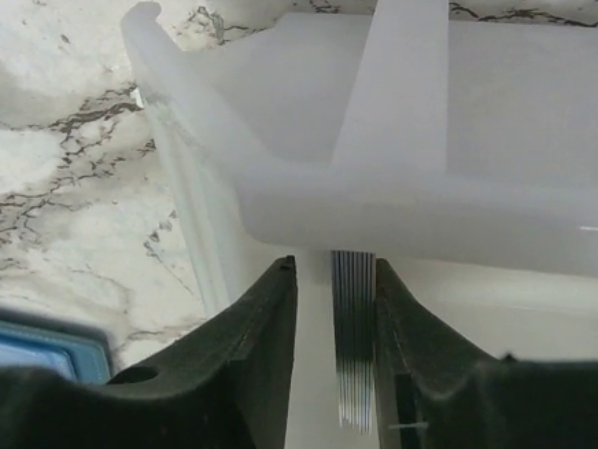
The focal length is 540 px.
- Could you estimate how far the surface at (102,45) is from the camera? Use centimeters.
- ~14.7cm.
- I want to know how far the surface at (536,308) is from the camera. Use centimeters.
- ~16.9cm.
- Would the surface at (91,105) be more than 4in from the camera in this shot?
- Yes.
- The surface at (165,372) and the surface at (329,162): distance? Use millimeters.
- ~39mm.
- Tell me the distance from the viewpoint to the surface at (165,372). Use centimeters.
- ~7.7cm.
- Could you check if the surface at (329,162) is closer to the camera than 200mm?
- Yes.
